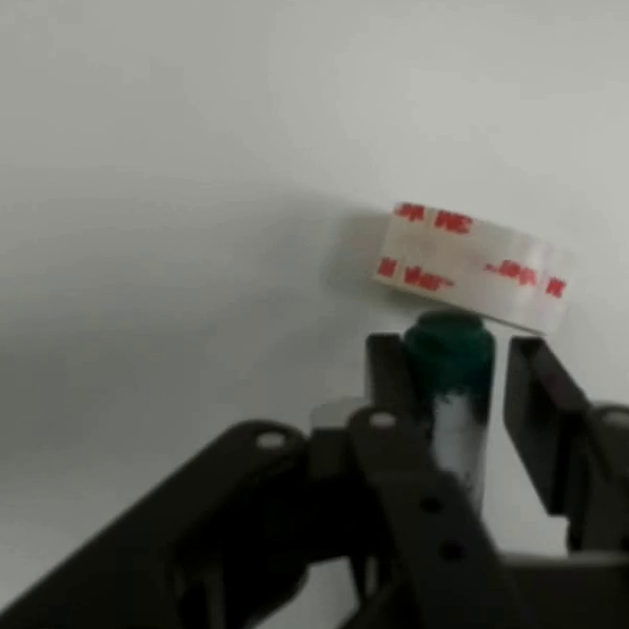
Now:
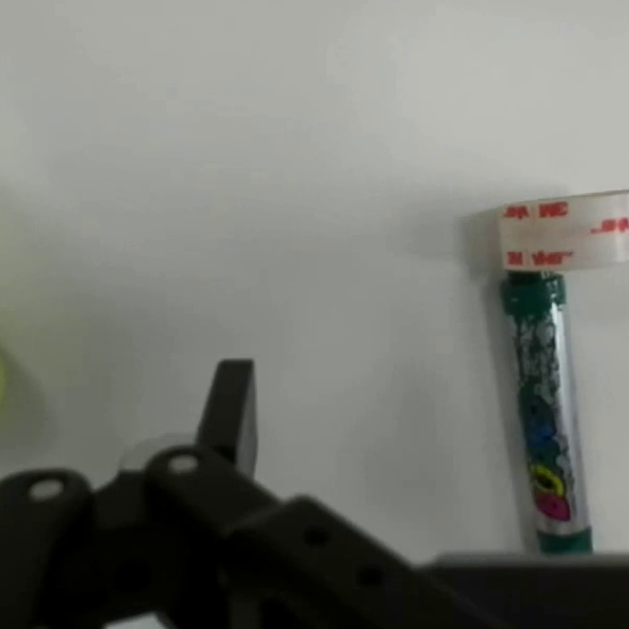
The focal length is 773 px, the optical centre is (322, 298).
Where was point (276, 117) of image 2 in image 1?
[112, 84]
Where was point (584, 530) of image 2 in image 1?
hidden
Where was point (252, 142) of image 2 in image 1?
[78, 115]
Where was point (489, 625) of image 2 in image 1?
on the gripper
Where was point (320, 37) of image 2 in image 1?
out of view
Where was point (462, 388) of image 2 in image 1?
hidden
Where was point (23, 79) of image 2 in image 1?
out of view
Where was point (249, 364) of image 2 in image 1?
on the gripper
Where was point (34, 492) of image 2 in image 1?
on the gripper
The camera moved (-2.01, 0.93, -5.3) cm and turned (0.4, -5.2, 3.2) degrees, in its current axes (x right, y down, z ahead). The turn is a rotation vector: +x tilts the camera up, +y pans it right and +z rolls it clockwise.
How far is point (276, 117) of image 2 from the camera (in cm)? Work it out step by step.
Match in image 1: (112, 84)
Lens distortion: small
Without the rotation = (112, 84) rotated by (-0.4, 5.2, -3.2) degrees = (175, 104)
Disparity in x = 175 - 276 = -101 px
Pixels from centre = 175 - 322 = -147 px
Depth = (focal length × move right - pixels from centre × move ahead) / disparity = (773 × (-2.01) - (-147) × (-5.3)) / (-101) = (-1553.73 - 779.1) / (-101) = -2332.83 / (-101) = 23.1 cm
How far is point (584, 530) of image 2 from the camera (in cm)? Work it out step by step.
Match in image 1: hidden, so can't triangulate
Estimated depth ≈ 24.7 cm
